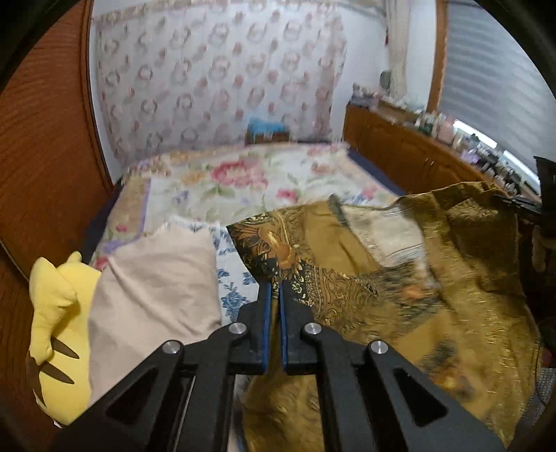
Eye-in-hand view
What is the distance between the camera and point x=351, y=162 (meters)? Answer in JSON.
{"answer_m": 1.20}
Point x=323, y=191 is it farther from camera than point x=345, y=153? Answer in JSON.
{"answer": false}
Give the 3D distance separating point x=360, y=172 and point x=351, y=162. Report lengths in meters. Answer in JSON.
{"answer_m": 0.12}
From the camera's point of view, is point x=360, y=172 more than 2m away? Answer in JSON.
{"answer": false}
Would you say point x=344, y=189 is behind point x=300, y=146, depth-wise, from the camera's view? Answer in JSON.
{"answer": false}
